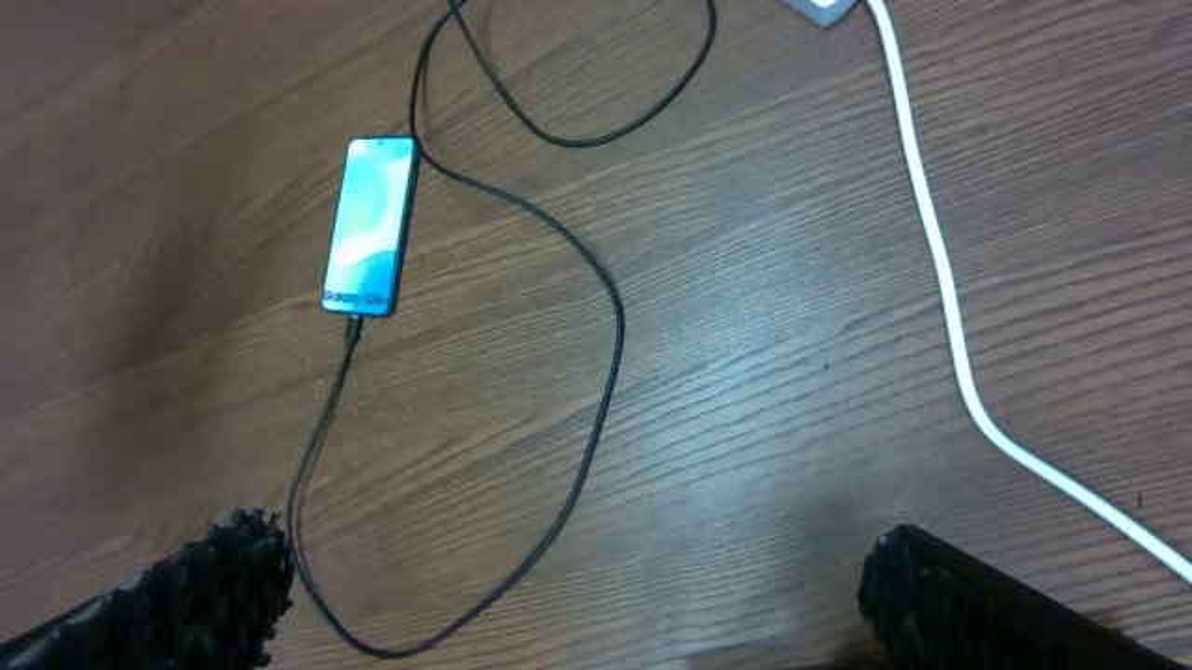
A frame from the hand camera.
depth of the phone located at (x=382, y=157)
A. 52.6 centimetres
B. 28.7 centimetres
A. 52.6 centimetres
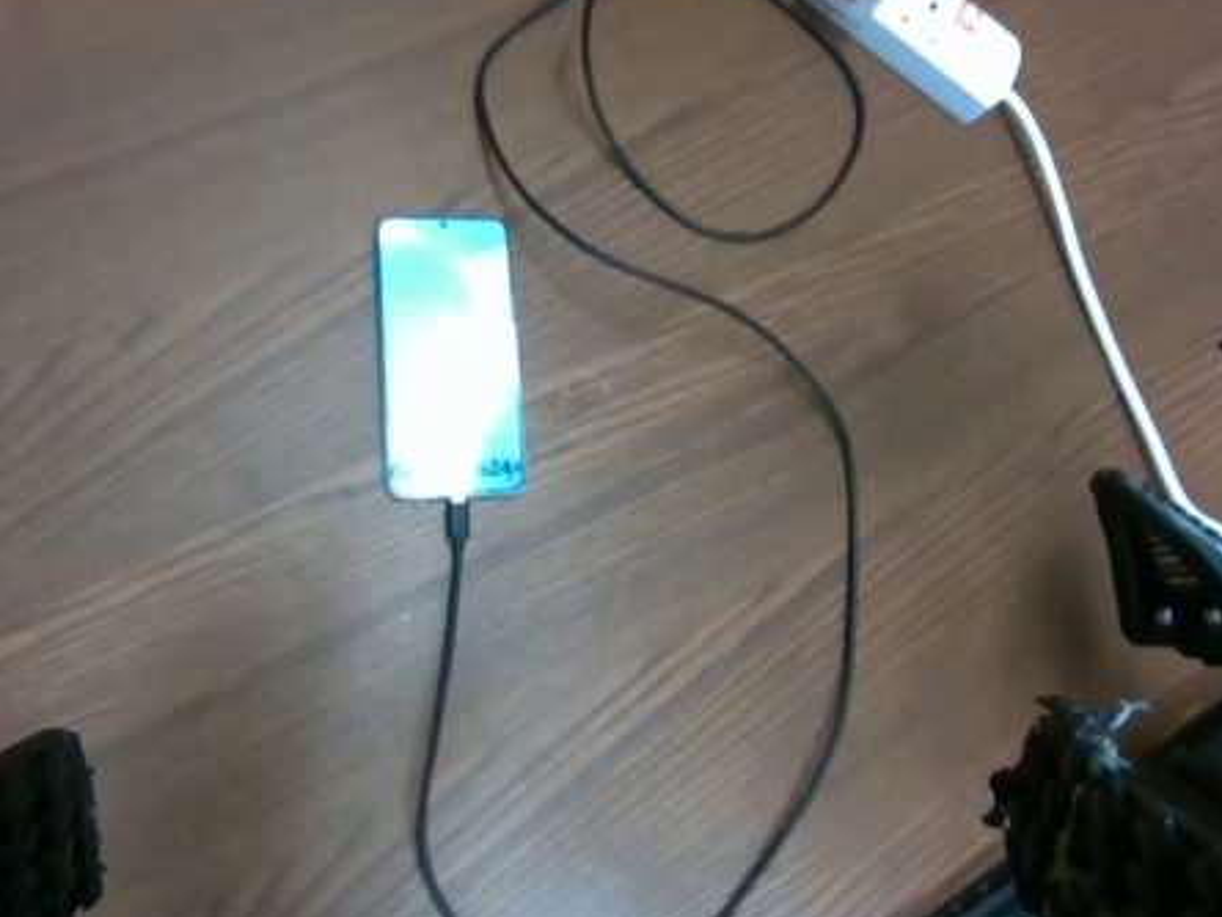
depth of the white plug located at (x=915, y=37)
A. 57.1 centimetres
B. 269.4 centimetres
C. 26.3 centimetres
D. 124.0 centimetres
A. 57.1 centimetres
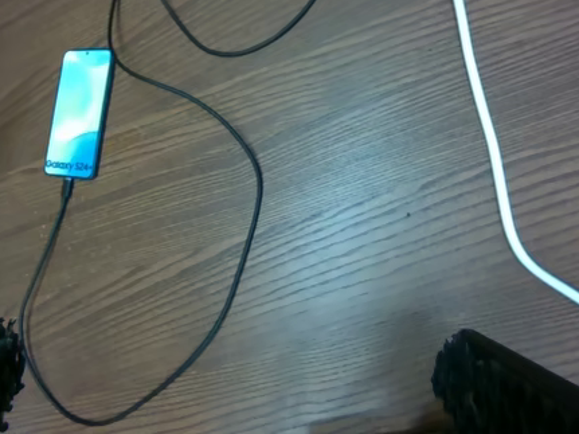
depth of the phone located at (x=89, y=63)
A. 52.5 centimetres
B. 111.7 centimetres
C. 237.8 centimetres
A. 52.5 centimetres
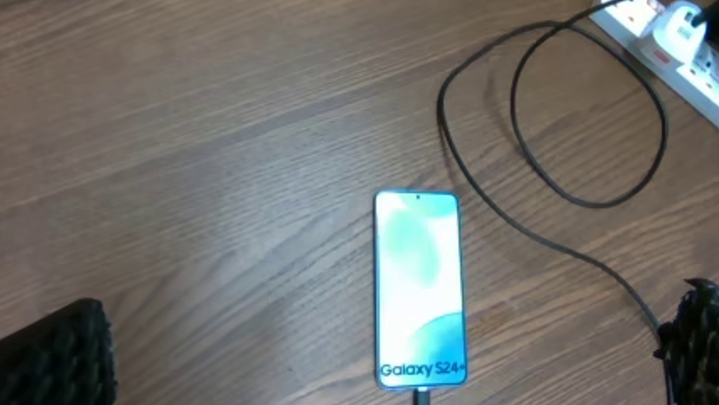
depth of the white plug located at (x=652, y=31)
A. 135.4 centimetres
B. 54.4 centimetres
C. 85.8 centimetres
B. 54.4 centimetres
